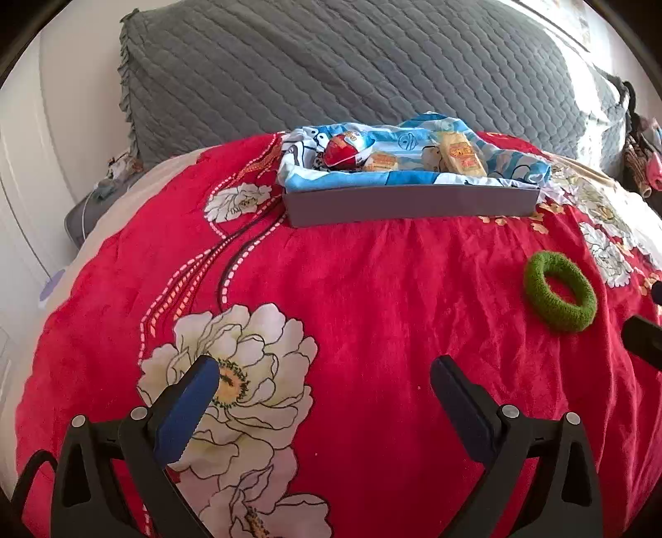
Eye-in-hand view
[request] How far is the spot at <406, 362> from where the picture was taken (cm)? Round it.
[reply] Maybe 14 cm.
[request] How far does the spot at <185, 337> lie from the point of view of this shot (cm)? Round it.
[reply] The camera is 16 cm from the spot at <185, 337>.
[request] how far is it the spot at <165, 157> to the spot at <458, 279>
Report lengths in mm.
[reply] It comes to 780 mm.
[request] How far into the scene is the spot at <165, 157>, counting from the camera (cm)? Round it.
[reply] I'd say 57 cm.
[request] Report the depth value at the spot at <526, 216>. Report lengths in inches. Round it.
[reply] 9 in or so.
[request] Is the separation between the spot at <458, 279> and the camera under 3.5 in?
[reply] no
